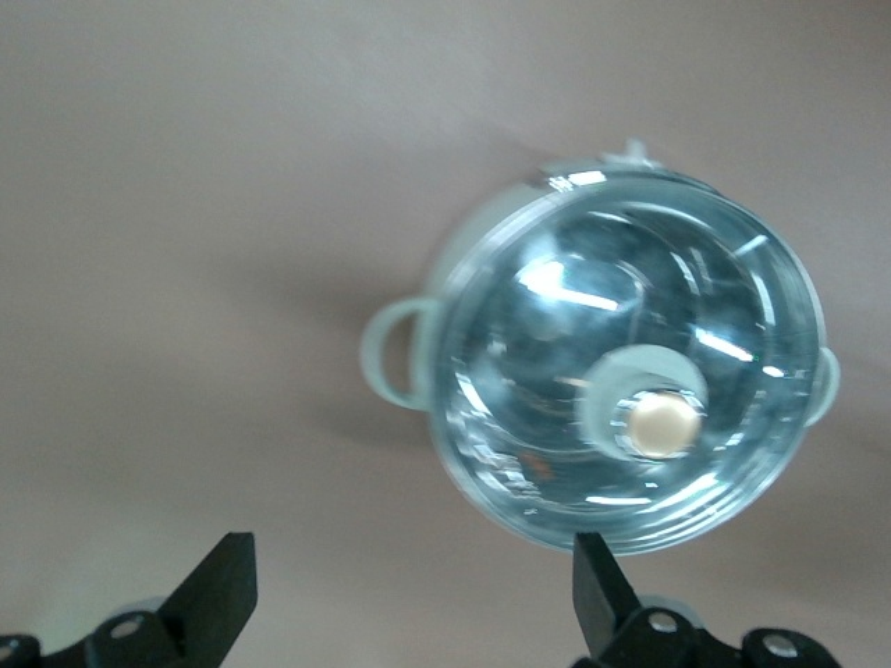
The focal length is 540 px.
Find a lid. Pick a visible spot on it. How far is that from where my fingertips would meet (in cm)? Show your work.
Where the fingertips would meet: at (415, 543), depth ~ 16.4 cm
Lid: at (627, 358), depth ~ 28.0 cm
Ahead = object depth - fingertip depth = 28.0 - 16.4 = 11.6 cm
Right of the fingertips ~ 10.2 cm
Down from the fingertips ~ -5.3 cm
Distance = sqrt(ahead**2 + right**2 + down**2) = sqrt(11.6**2 + 10.2**2 + (-5.3)**2) = 16.3 cm
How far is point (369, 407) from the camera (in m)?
0.461
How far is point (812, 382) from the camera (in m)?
0.326
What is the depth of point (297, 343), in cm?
44.1
